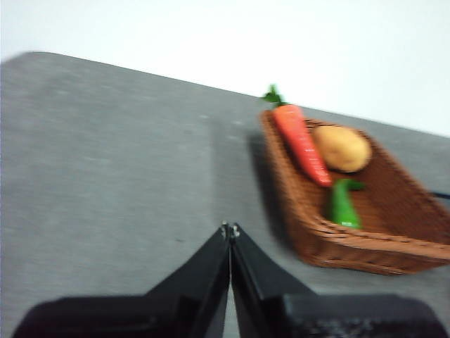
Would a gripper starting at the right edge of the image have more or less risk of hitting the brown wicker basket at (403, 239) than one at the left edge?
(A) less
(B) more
B
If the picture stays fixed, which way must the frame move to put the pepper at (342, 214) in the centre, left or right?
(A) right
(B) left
A
